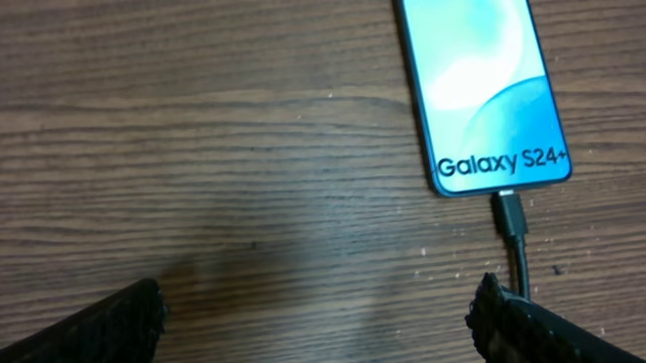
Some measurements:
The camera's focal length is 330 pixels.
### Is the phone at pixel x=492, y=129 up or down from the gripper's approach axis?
up

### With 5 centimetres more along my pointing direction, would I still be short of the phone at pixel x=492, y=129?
yep

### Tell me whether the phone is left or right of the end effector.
right

